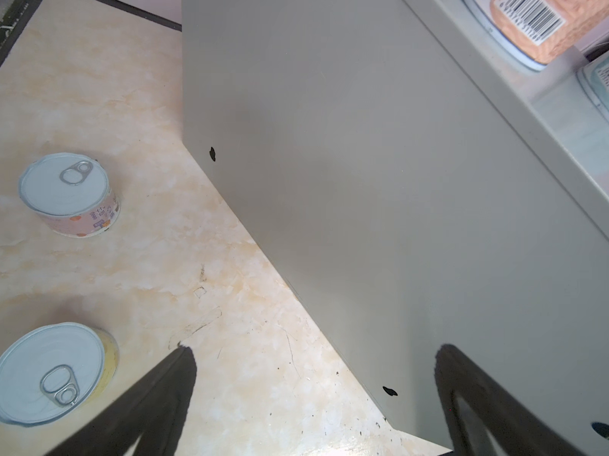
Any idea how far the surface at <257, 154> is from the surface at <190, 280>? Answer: It comes to 191mm.
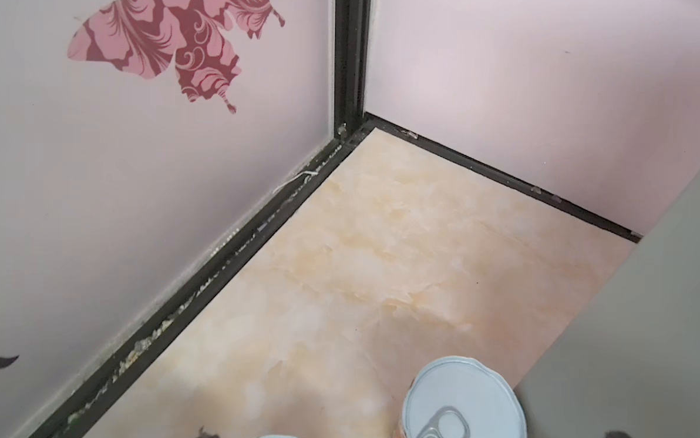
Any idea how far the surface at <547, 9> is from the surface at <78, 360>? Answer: It comes to 503mm.
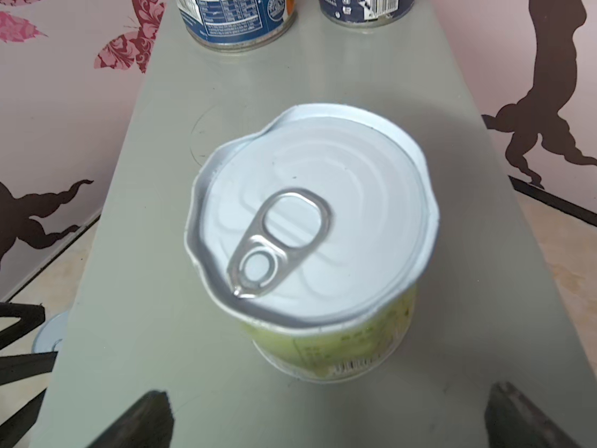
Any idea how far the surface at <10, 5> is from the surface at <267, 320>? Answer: It comes to 611mm.
